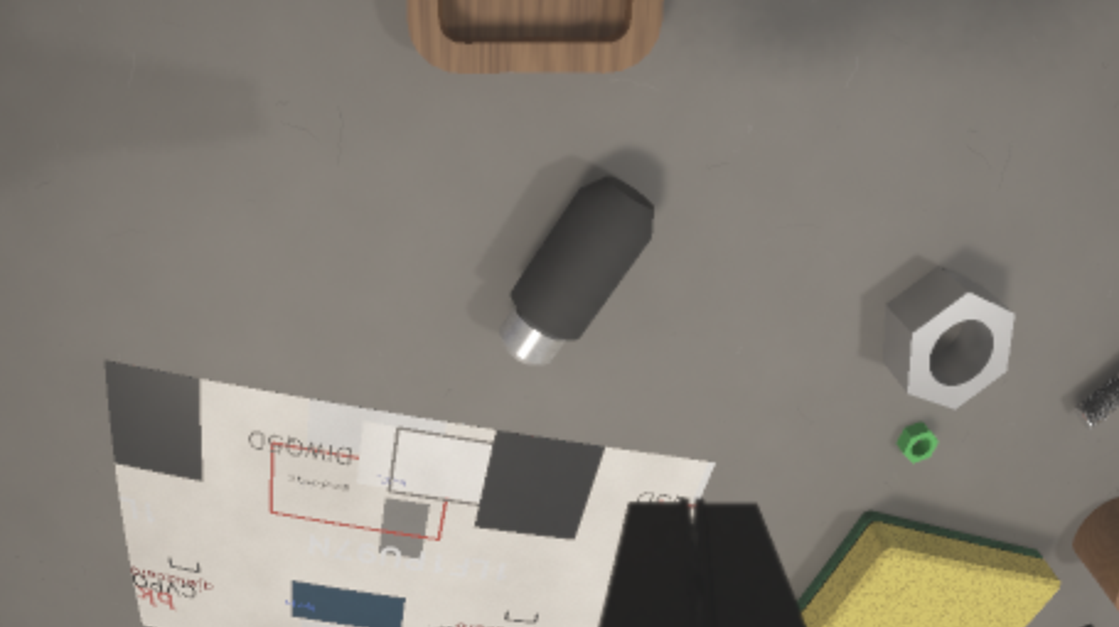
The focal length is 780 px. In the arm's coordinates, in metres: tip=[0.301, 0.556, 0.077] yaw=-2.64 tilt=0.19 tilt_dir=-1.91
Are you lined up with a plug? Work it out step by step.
Plug: at (576, 269)
Going straight down, the gripper lands at: (600, 238)
Offset right in the image: about -0.007 m
Offset up in the image: about -0.008 m
Image right, in the arm's axes = (cos(yaw), sin(yaw)) = (cos(-2.64), sin(-2.64)) = (-0.877, -0.481)
Image up, in the arm's axes = (-sin(yaw), cos(yaw)) = (0.481, -0.877)
Move = offset right * image right + offset up * image up = -0.007 * (-0.877, -0.481) + (-0.008) * (0.481, -0.877) = (0.002, 0.010) m
New position = tip + move = (0.301, 0.556) + (0.002, 0.010) = (0.303, 0.566) m
Distance to move = sqrt(0.002^2 + 0.010^2) = 0.010 m
Lined up (within 0.02 m)? 0.010 < 0.02, so yes
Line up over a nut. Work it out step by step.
Nut: at (957, 360)
Going straight down, the gripper lands at: (600, 238)
Offset right in the image: about 0.124 m
Offset up in the image: about -0.051 m
Image right, in the arm's axes = (cos(yaw), sin(yaw)) = (cos(-2.64), sin(-2.64)) = (-0.877, -0.481)
Image up, in the arm's axes = (-sin(yaw), cos(yaw)) = (0.481, -0.877)
Move = offset right * image right + offset up * image up = 0.124 * (-0.877, -0.481) + (-0.051) * (0.481, -0.877) = (-0.133, -0.015) m
New position = tip + move = (0.301, 0.556) + (-0.133, -0.015) = (0.168, 0.541) m
Distance to move = sqrt((-0.133)^2 + (-0.015)^2) = 0.134 m
Lined up before moving (within 0.02 m)? 0.134 >= 0.02, so no
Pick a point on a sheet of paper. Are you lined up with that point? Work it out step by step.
Sheet of paper: at (367, 598)
Going straight down, the gripper lands at: (600, 238)
Offset right in the image: about -0.087 m
Offset up in the image: about -0.150 m
Image right, in the arm's axes = (cos(yaw), sin(yaw)) = (cos(-2.64), sin(-2.64)) = (-0.877, -0.481)
Image up, in the arm's axes = (-sin(yaw), cos(yaw)) = (0.481, -0.877)
Move = offset right * image right + offset up * image up = -0.087 * (-0.877, -0.481) + (-0.150) * (0.481, -0.877) = (0.004, 0.173) m
New position = tip + move = (0.301, 0.556) + (0.004, 0.173) = (0.305, 0.729) m
Distance to move = sqrt(0.004^2 + 0.173^2) = 0.173 m
Lined up (within 0.02 m)? 0.173 >= 0.02, so no
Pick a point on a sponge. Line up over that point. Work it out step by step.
Sponge: at (921, 601)
Going straight down, the gripper lands at: (600, 238)
Offset right in the image: about 0.131 m
Offset up in the image: about -0.156 m
Image right, in the arm's axes = (cos(yaw), sin(yaw)) = (cos(-2.64), sin(-2.64)) = (-0.877, -0.481)
Image up, in the arm's axes = (-sin(yaw), cos(yaw)) = (0.481, -0.877)
Move = offset right * image right + offset up * image up = 0.131 * (-0.877, -0.481) + (-0.156) * (0.481, -0.877) = (-0.190, 0.074) m
New position = tip + move = (0.301, 0.556) + (-0.190, 0.074) = (0.111, 0.630) m
Distance to move = sqrt((-0.190)^2 + 0.074^2) = 0.204 m
Lined up before moving (within 0.02 m)? 0.204 >= 0.02, so no
